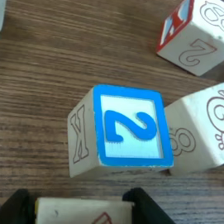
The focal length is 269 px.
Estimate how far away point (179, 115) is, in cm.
11.8
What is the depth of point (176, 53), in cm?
15.5
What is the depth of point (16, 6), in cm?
14.2
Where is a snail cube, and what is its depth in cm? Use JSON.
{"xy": [214, 129], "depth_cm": 11.4}
